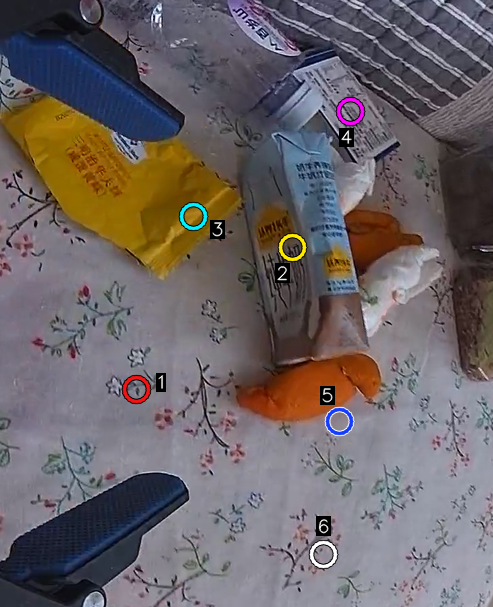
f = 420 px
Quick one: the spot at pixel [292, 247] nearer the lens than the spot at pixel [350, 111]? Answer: yep
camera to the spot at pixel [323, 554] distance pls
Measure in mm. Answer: 230 mm
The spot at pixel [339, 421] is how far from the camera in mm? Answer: 249 mm
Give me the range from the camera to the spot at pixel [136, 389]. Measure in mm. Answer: 205 mm
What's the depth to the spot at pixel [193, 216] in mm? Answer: 209 mm
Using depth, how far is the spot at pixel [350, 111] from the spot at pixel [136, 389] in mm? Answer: 225 mm
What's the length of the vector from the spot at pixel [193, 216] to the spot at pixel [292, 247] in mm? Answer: 54 mm
